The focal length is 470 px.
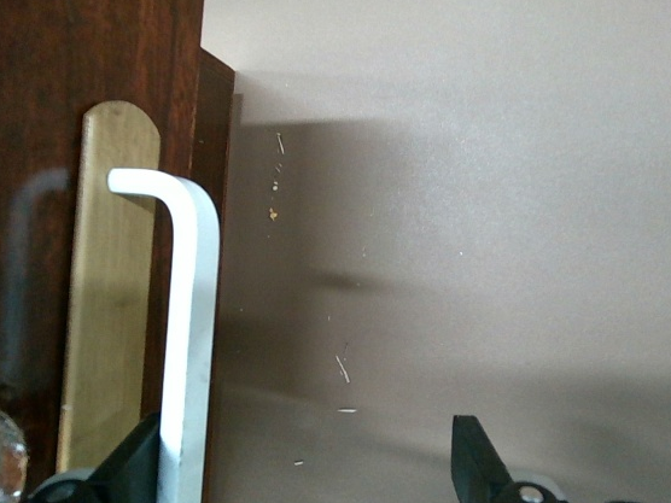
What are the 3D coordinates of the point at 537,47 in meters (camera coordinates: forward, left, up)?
(0.237, -0.104, 0.105)

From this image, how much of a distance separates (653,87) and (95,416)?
0.898 feet

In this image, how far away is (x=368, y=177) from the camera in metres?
0.270

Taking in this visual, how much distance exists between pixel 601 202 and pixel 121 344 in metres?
0.222

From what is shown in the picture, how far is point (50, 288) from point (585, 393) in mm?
234

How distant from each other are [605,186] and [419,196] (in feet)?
0.303

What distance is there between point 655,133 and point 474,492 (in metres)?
0.193

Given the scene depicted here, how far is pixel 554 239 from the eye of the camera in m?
0.234

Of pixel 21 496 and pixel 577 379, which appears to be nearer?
pixel 21 496

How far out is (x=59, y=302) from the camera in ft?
0.477

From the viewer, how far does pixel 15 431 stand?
0.444 feet

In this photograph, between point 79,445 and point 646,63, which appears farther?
point 646,63

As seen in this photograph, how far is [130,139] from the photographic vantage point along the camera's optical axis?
0.163 meters

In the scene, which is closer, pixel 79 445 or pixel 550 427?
pixel 79 445

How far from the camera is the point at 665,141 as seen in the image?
216 mm

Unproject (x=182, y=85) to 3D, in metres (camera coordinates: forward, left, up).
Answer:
(0.188, 0.061, 0.067)

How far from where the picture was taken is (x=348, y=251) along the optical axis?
10.80 inches

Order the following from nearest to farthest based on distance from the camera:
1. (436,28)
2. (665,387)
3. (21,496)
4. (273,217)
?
1. (21,496)
2. (665,387)
3. (436,28)
4. (273,217)

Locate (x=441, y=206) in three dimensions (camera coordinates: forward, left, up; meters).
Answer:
(0.255, -0.058, 0.024)

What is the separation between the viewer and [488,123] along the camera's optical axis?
24.6cm

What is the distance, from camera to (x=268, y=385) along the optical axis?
29.2 centimetres

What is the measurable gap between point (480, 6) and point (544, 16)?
0.110ft

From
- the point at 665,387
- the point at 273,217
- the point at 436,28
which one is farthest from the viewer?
the point at 273,217
